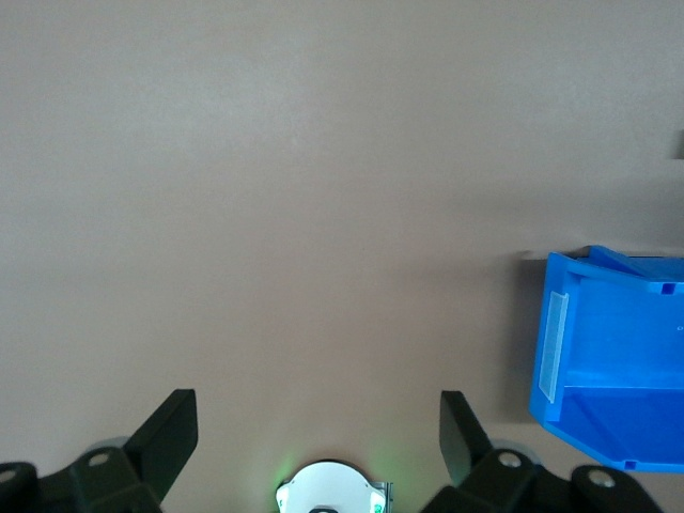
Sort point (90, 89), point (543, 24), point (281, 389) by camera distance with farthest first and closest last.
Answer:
point (281, 389) → point (90, 89) → point (543, 24)

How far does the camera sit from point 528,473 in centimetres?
9.9

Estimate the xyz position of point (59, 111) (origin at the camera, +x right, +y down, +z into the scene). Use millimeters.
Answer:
(-402, -210, 577)

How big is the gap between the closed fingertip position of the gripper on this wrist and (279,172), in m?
0.457

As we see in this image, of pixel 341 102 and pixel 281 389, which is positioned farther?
pixel 281 389

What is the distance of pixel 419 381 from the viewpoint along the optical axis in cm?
64.2

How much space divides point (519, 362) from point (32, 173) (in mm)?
777

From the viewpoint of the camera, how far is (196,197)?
23.38 inches

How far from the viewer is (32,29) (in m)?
0.550

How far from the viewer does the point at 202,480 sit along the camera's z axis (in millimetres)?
733

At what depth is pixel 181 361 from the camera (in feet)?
2.198

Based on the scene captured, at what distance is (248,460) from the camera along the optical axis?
0.712 meters

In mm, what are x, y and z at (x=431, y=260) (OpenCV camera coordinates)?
(123, -1, 590)

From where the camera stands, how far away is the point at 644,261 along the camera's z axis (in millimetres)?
528

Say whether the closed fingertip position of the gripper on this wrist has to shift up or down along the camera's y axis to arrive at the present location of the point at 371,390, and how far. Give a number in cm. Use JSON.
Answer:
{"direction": "down", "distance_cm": 14.3}

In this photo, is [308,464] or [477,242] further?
[308,464]

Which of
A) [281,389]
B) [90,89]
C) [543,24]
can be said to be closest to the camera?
[543,24]

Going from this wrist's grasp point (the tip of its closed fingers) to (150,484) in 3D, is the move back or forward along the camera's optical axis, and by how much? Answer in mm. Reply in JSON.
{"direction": "back", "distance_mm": 48}

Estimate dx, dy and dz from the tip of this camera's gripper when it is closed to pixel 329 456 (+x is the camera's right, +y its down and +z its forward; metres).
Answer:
(-0.016, 0.268, 0.532)

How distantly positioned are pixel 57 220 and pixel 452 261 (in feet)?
1.946

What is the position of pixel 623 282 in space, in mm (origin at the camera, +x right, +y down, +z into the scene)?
(311, 24, 458)

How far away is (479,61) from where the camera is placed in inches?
20.31

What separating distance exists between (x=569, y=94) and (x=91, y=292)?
74.3 centimetres

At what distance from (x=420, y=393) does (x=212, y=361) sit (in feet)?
1.102

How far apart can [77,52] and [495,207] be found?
1.977 ft

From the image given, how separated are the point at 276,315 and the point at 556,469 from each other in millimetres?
516

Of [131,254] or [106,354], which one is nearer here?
[131,254]
